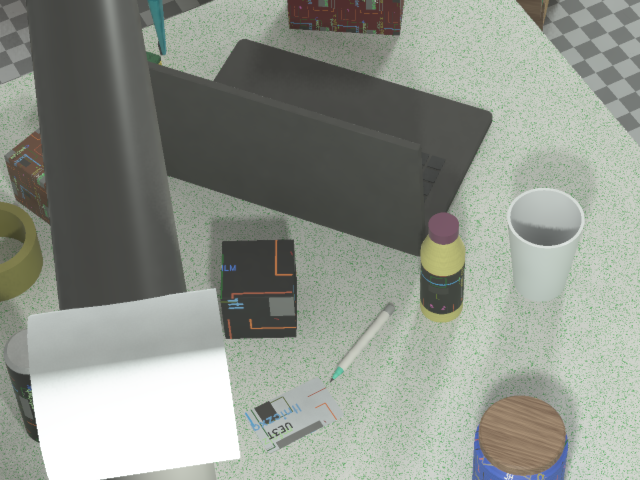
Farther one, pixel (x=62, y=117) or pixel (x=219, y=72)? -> pixel (x=219, y=72)
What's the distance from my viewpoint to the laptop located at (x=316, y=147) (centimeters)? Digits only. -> 183
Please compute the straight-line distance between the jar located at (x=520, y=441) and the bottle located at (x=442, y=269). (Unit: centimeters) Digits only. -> 22
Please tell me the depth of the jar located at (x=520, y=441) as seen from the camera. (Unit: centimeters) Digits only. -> 166
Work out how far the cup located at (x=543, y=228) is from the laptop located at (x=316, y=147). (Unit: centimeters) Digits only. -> 25
